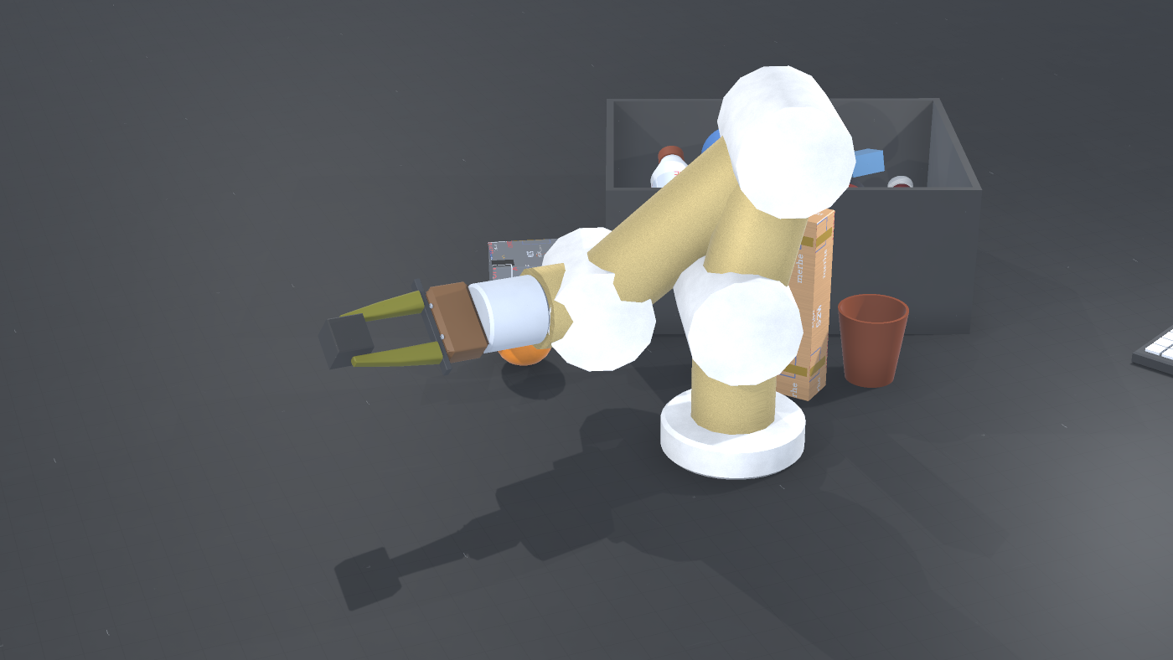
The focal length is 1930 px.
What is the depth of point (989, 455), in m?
1.882
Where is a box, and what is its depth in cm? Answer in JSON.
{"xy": [812, 308], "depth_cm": 194.0}
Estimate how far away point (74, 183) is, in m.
2.556
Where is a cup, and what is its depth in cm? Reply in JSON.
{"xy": [871, 337], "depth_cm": 197.8}
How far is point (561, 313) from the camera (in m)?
1.883
